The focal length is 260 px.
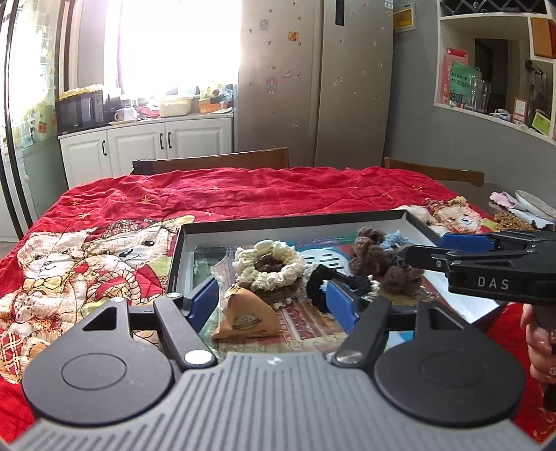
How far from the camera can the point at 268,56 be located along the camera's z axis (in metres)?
1.142

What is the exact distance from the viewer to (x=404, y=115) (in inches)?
52.34

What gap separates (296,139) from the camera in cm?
138.0

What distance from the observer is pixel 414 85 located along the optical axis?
118.9 cm

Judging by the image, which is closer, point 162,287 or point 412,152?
point 162,287

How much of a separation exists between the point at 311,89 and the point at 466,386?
56.87 inches

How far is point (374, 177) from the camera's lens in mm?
590

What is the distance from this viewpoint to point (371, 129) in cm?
142.6

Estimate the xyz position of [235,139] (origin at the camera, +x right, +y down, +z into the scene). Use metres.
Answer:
(-0.219, -0.450, 1.379)

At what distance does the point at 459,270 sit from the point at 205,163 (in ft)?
2.335

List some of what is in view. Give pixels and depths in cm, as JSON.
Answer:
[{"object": "brown paper packet", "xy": [245, 316], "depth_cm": 17.9}, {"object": "shallow tray", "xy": [292, 226], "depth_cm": 32.5}, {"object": "red bear-print quilt", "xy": [243, 194], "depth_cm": 45.6}]

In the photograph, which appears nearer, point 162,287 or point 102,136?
point 162,287

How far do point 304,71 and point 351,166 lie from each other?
0.633m

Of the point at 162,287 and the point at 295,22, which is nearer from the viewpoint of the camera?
the point at 162,287

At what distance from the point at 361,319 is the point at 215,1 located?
2358 millimetres

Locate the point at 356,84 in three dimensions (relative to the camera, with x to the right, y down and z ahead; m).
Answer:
(0.467, -0.780, 1.284)

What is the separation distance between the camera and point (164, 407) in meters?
0.040

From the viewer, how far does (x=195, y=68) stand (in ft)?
5.805
